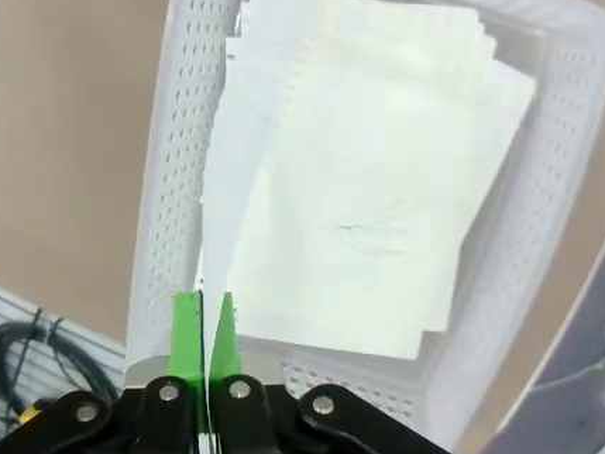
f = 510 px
The scene depth at point (546, 405) is 134 centimeters.
Comparing the basket at (169, 182) with point (164, 402), the nearer to the camera is point (164, 402).
Between point (484, 317) and point (559, 82), the one lying at greater depth is point (484, 317).
With point (337, 86) set to zero depth, point (570, 433) sits at 106 centimeters.
The photo places point (308, 436) at a depth of 10 centimeters.
